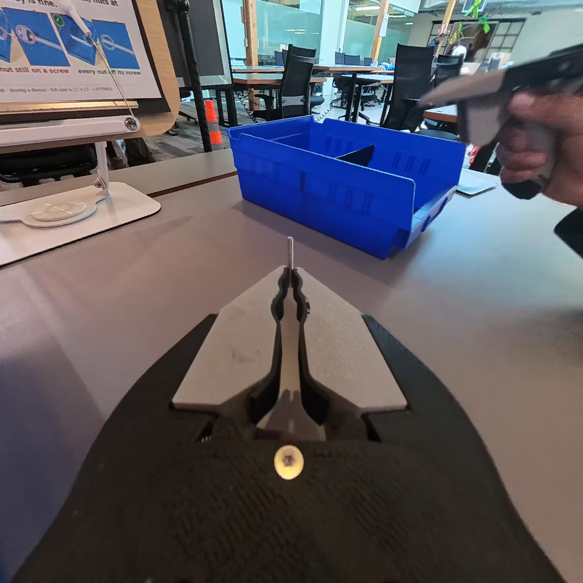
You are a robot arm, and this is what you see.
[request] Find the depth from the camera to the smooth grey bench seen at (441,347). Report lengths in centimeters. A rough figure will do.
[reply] 22
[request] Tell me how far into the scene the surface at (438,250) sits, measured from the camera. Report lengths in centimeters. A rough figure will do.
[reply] 33
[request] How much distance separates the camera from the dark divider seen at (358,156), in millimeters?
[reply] 396
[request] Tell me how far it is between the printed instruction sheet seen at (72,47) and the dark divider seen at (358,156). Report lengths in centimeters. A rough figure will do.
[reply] 36
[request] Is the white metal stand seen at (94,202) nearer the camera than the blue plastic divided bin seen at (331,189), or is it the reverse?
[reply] blue plastic divided bin
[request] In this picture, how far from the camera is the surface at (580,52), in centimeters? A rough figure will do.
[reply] 18
